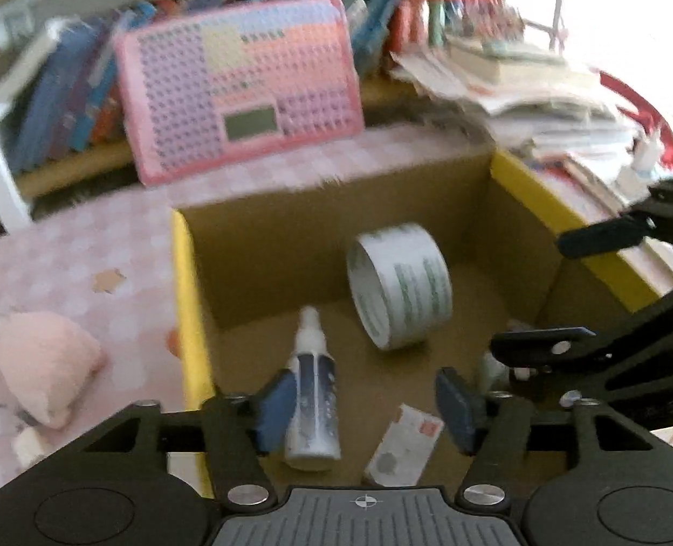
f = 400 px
Straight-line distance, the pink-and-white checked tablecloth at <70, 253> to the white-and-dark-blue plastic spray bottle at <313, 410> (millimetres)? Digits only. Answer: 358
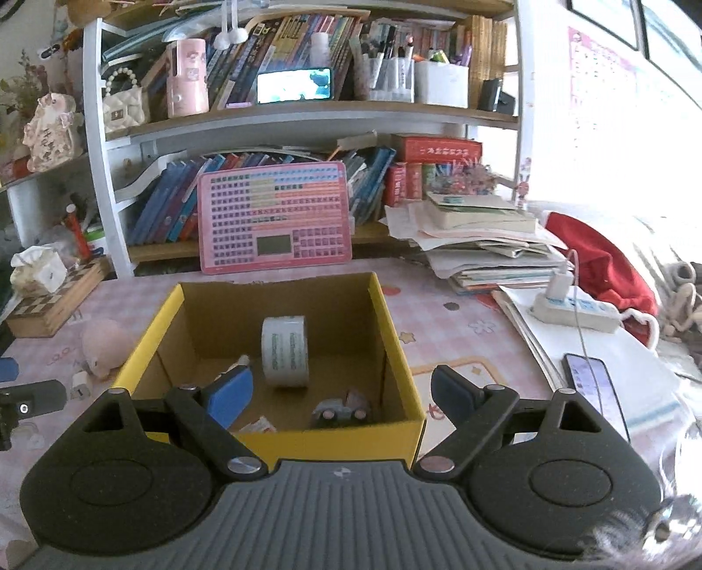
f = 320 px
Straight-line distance, the small white plug at <81, 386> to the pink plush at <105, 347> (millimetres)? Digits only. Answer: 69
